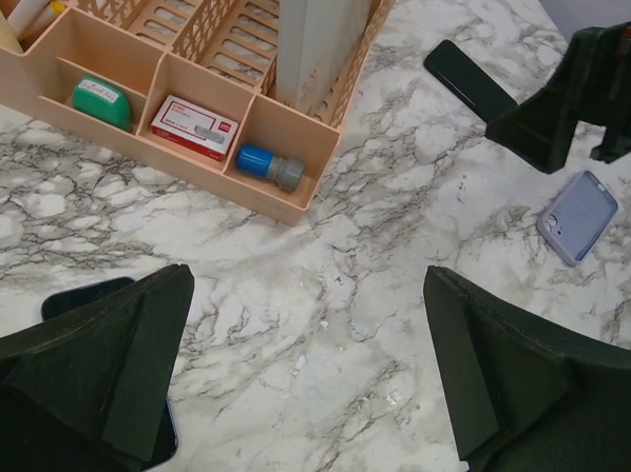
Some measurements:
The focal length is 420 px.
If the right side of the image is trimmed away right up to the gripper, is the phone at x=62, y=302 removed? no
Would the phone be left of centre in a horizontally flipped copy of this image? no
